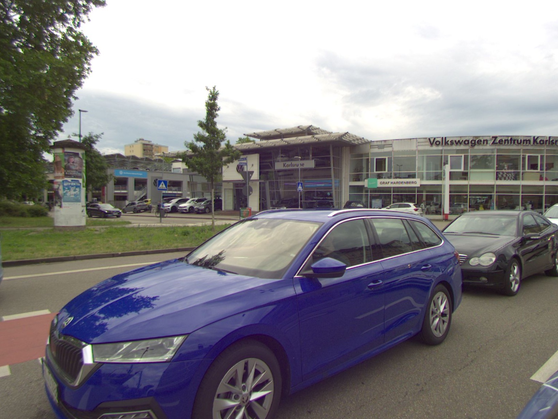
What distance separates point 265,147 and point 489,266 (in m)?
34.0

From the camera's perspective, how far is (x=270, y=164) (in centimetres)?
4036

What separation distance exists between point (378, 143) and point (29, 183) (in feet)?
95.3

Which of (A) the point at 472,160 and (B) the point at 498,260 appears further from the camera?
(A) the point at 472,160

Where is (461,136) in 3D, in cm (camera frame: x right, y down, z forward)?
(1634, -632, 3326)

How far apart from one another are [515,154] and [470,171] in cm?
762

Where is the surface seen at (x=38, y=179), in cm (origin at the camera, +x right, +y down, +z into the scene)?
(-1528, -183, 2237)

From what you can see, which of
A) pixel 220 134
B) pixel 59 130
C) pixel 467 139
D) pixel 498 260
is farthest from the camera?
pixel 467 139

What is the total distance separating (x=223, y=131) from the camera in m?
17.3

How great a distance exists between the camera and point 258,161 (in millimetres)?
39475

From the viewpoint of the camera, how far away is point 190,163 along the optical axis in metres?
16.5

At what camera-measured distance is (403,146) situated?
34.7 m

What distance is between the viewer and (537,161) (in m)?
36.4

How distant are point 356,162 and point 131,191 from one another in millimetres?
47702

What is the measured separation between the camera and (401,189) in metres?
40.4

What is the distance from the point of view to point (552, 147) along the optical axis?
33.8 meters

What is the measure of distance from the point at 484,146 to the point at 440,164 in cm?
521

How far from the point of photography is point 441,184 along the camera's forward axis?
34.9 m

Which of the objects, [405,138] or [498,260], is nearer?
[498,260]

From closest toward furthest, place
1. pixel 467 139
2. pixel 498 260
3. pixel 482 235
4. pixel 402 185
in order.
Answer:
pixel 498 260, pixel 482 235, pixel 467 139, pixel 402 185

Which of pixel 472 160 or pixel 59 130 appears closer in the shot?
pixel 59 130

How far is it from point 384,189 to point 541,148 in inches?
552

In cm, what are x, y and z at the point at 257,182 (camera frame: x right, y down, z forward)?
(-233, -283, 3950)
